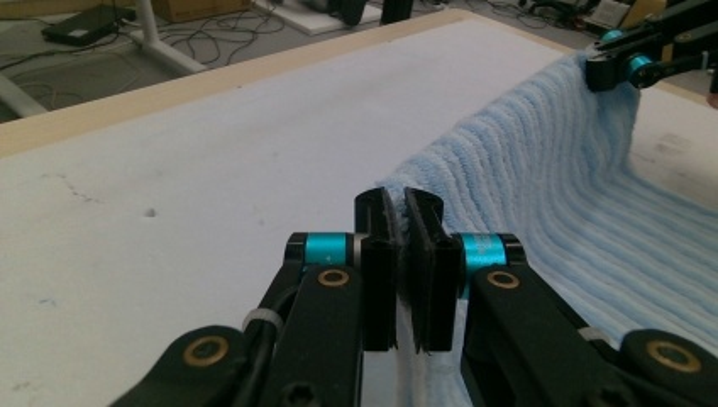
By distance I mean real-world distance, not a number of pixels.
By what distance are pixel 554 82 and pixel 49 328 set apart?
10.98 inches

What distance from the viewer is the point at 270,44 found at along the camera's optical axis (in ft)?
6.199

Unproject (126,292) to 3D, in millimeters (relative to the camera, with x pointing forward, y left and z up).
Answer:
(164, 105, -40)

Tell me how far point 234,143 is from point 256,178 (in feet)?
0.133

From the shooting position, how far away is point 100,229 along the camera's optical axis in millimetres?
186

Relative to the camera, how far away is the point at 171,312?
160mm

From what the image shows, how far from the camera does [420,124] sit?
301 millimetres

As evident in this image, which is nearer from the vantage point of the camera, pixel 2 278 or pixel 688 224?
pixel 2 278

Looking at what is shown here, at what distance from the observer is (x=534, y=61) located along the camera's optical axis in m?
0.440

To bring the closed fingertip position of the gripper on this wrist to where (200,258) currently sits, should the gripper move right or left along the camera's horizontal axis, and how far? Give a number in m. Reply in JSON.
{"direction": "left", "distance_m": 0.088}

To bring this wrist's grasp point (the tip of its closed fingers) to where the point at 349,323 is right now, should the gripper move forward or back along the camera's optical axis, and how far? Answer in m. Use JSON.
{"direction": "back", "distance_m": 0.055}

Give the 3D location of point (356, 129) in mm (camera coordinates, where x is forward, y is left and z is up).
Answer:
(283, 2, 57)

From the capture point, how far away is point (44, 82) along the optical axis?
4.593 ft

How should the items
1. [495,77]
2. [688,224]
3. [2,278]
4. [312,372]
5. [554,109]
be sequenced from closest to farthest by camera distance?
[312,372] < [2,278] < [554,109] < [688,224] < [495,77]

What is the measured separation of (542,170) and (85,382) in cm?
23.8

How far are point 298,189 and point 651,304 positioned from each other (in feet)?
0.667

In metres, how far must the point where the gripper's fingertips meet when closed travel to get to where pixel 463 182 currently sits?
0.067

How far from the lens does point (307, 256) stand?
0.273 feet

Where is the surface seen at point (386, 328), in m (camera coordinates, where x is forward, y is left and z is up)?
(0.083, -0.006, -0.028)

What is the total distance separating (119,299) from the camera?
16.1 cm

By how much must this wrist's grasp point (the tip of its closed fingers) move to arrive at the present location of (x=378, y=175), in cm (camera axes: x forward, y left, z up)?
(13.2, -0.3, 2.6)

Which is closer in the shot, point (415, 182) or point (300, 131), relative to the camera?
point (415, 182)

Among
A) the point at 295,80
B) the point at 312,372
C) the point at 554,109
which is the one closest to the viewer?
the point at 312,372

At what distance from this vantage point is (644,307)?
189 mm

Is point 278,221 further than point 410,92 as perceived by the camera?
No

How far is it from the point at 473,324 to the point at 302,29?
7.348 ft

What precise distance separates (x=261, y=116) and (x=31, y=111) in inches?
53.75
